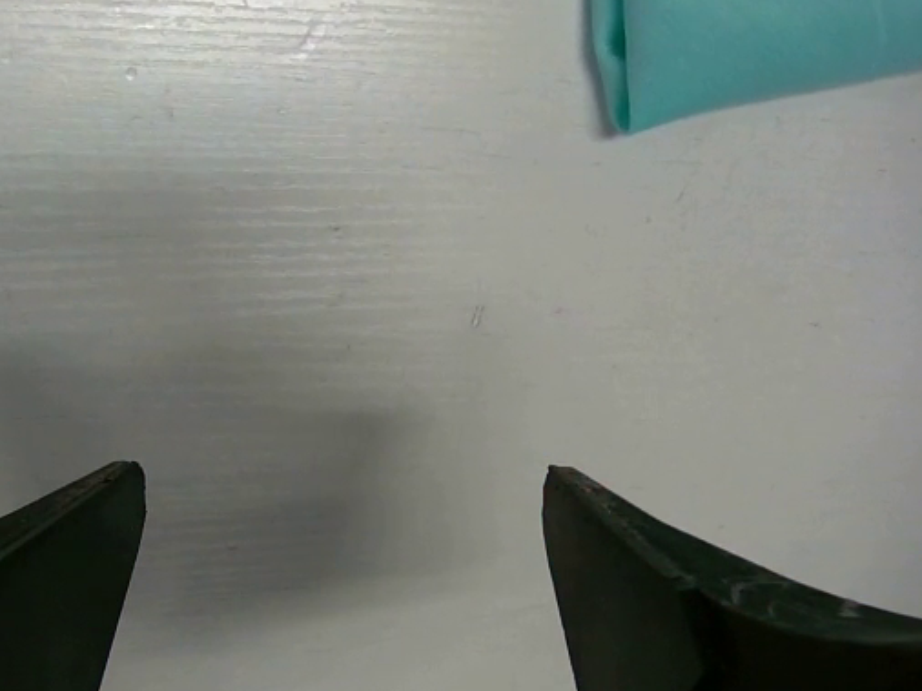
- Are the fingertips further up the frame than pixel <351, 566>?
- yes
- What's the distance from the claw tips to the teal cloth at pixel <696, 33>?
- 14.3 centimetres
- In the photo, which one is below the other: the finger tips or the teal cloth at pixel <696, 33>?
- the finger tips
